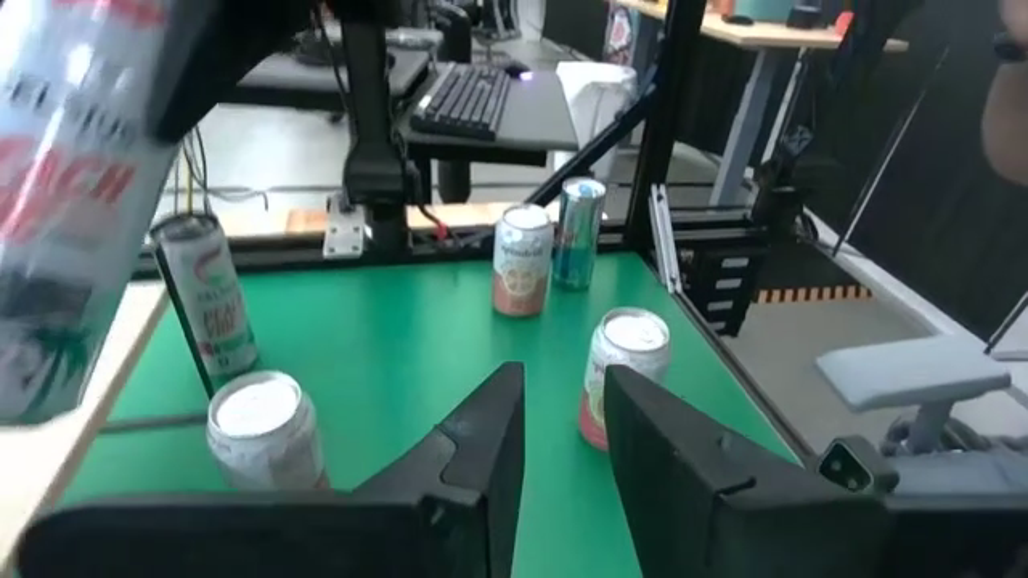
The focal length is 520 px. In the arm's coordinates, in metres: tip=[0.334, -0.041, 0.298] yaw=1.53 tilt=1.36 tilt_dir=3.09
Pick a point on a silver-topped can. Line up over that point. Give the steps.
Silver-topped can: at (635, 334)
Spot straight below the gripper: below the image
Offset right in the image ≈ 0.092 m
Offset up in the image ≈ 0.254 m
Image right, in the arm's axes = (cos(yaw), sin(yaw)) = (cos(1.53), sin(1.53)) = (0.041, 0.999)
Image up, in the arm's axes = (-sin(yaw), cos(yaw)) = (-0.999, 0.041)
Move = offset right × image right + offset up × image up = 0.092 × (0.041, 0.999) + 0.254 × (-0.999, 0.041) = (-0.250, 0.102) m
New position = tip + move = (0.334, -0.041) + (-0.250, 0.102) = (0.084, 0.061) m
Length of the move = √((-0.250)² + 0.102²) = 0.270 m
Already lined up (within 0.02 m)? 0.270 ≥ 0.02, so no
